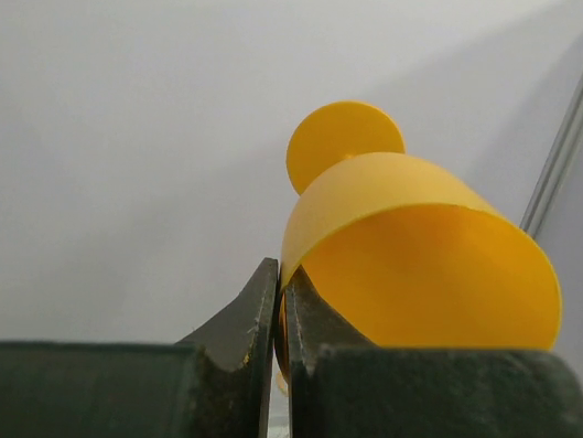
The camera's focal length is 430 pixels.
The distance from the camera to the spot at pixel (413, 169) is 132 mm.
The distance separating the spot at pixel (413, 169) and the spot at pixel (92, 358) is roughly 115 mm.
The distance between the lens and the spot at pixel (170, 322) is 622 mm.
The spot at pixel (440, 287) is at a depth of 172 mm.
